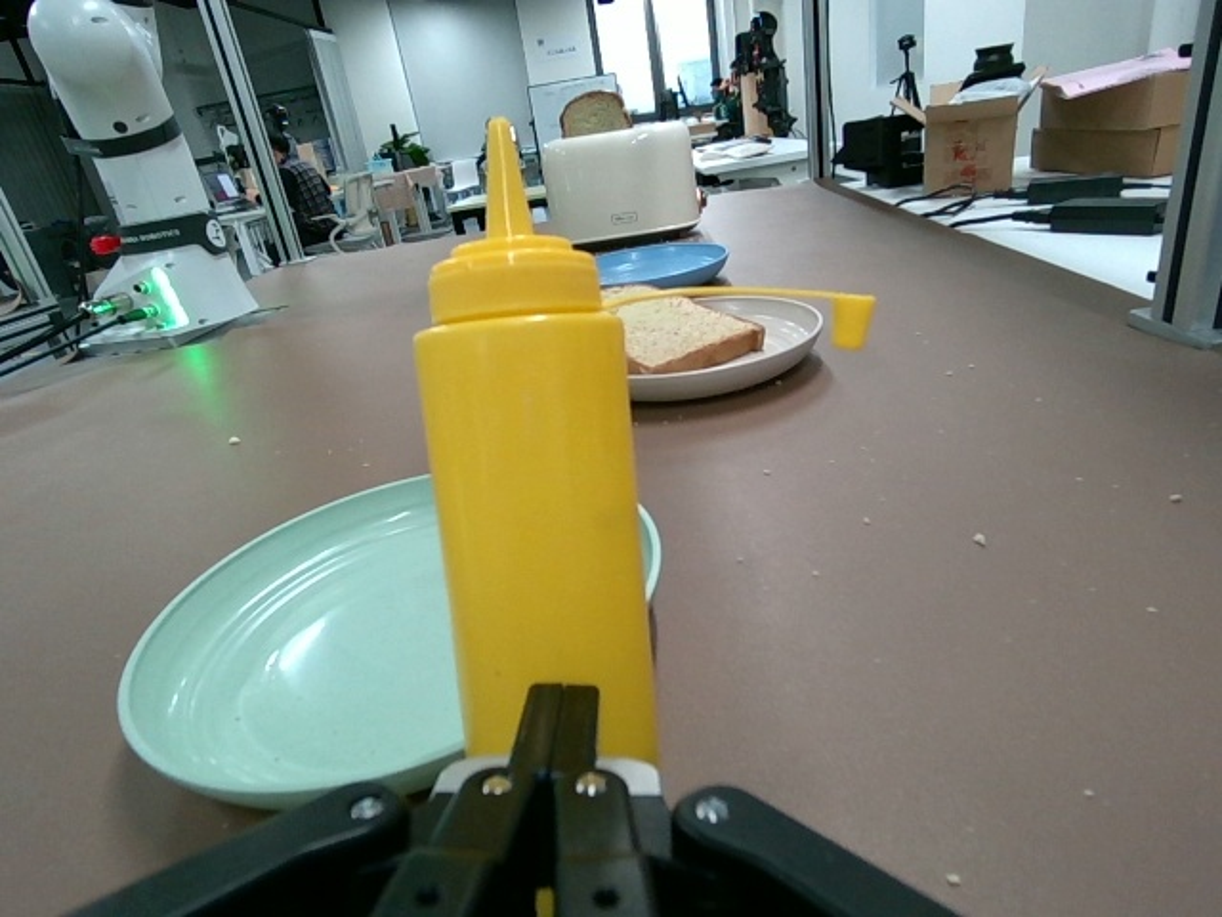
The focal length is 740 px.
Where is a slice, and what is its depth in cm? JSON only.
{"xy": [673, 335], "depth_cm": 53.7}
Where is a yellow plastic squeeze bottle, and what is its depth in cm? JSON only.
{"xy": [520, 358], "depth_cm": 12.8}
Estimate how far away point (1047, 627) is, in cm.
24.7
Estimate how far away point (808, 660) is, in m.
0.250
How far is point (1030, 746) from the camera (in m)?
0.205
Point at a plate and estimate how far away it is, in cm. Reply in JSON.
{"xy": [294, 677], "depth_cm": 27.1}
